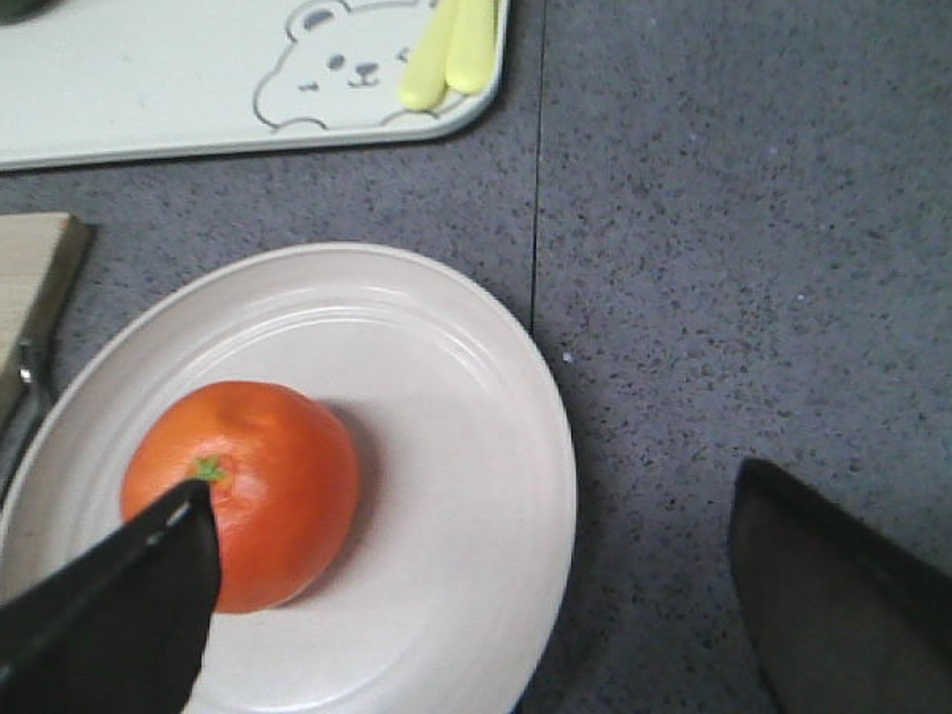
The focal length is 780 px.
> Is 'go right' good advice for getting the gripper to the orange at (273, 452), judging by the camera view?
No.
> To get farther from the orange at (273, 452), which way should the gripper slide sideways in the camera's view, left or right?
Right.
